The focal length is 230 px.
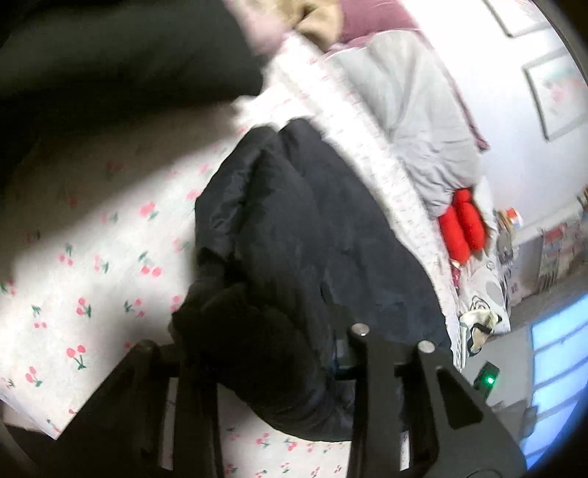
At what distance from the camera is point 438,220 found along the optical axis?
36.80 inches

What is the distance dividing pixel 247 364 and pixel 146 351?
39mm

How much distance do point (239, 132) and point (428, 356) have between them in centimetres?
27.2

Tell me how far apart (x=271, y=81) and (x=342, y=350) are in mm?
415

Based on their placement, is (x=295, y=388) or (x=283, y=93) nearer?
(x=295, y=388)

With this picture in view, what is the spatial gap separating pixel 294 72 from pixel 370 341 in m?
0.483

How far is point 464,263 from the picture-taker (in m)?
0.928

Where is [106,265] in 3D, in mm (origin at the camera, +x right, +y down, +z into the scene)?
(-119, 18, 117)

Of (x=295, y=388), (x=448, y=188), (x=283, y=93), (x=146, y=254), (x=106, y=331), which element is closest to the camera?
(x=295, y=388)

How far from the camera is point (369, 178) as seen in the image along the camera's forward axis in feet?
1.527

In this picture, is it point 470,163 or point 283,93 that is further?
point 470,163

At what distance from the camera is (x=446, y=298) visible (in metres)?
0.556

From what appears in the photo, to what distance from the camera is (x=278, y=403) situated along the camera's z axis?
0.221 feet

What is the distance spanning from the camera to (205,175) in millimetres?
197

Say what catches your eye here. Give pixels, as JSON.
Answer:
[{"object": "dark garment", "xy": [110, 54]}, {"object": "jacket", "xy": [312, 235]}]

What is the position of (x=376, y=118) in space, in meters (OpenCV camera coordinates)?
(0.305, -0.397, 0.641)

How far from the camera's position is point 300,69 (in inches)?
15.11

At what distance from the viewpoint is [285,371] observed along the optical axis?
0.070m
